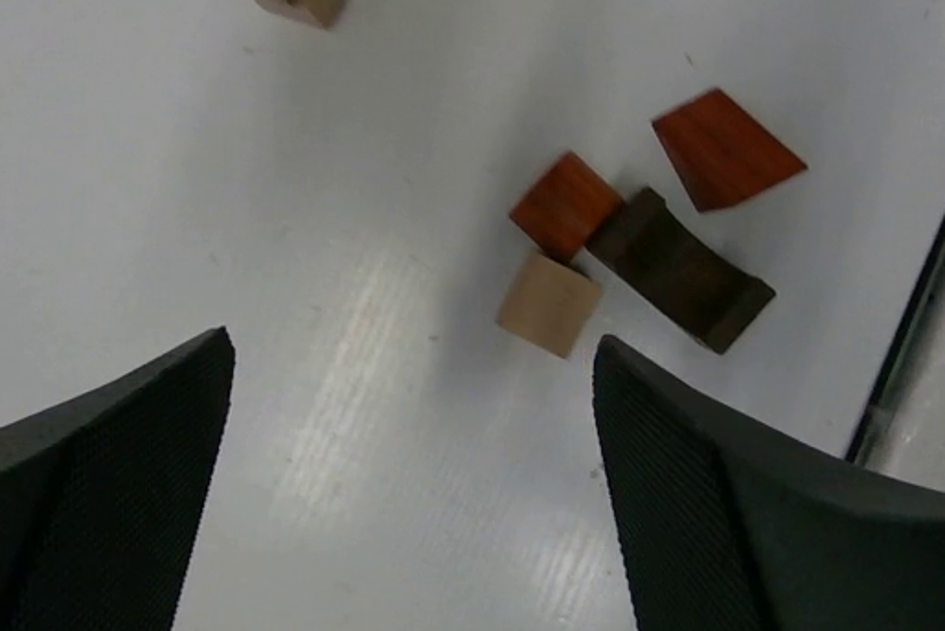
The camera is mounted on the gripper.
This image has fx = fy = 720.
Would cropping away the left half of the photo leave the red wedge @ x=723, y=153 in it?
yes

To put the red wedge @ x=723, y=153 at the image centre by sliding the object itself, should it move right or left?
left

